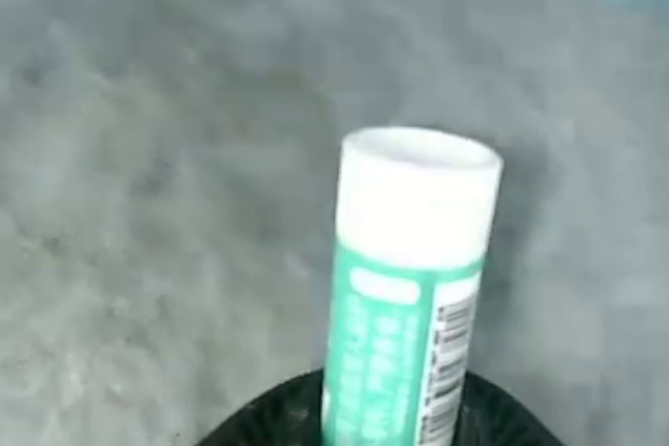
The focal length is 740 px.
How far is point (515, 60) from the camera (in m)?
0.106
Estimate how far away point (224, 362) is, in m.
0.125
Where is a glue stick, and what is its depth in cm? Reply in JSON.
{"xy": [418, 188], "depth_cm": 9.4}
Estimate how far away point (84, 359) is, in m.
0.124
